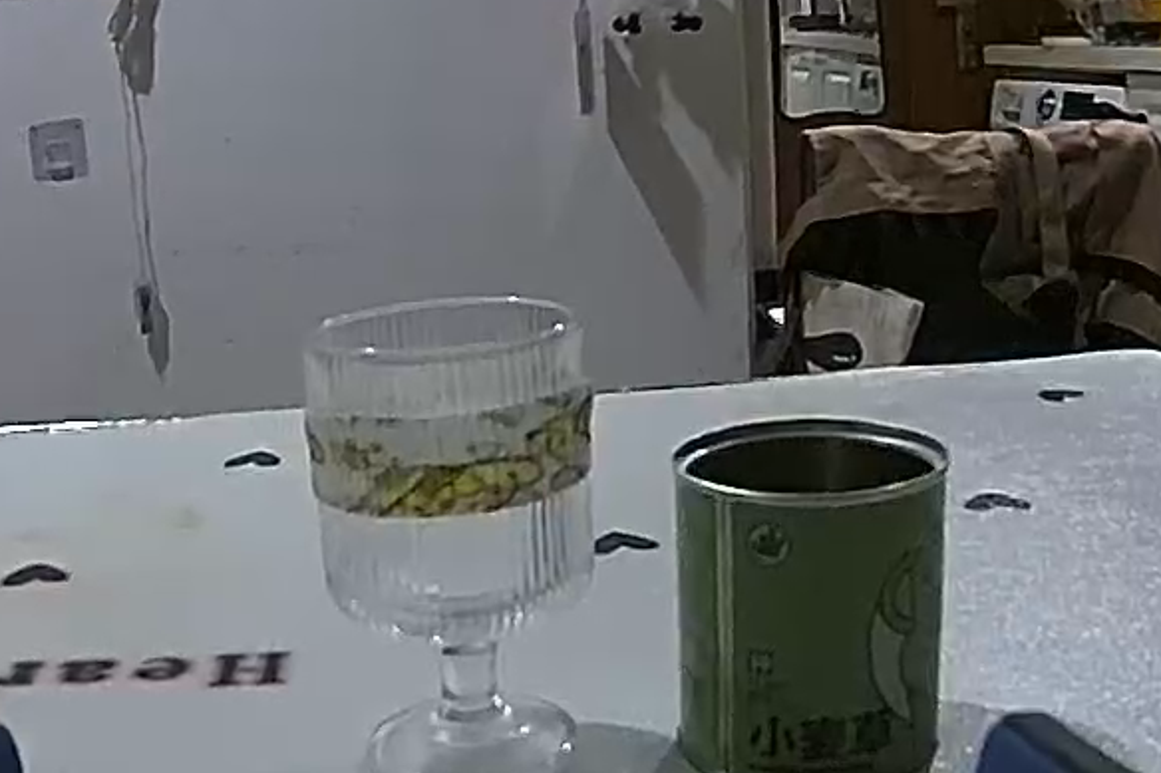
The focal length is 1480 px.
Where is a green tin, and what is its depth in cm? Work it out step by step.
Location: (804, 519)
Opposite edges: (678, 608), (941, 608)
Apparent size = 941 - 678 = 263 px
Actual size ≈ 6.6 cm
Distance from the camera = focal length × actual size / apparent size = 1480 × 6.6 / 263 = 37.1 cm
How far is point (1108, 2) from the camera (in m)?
2.82
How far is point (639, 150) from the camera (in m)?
1.36
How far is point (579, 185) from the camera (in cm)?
136.2
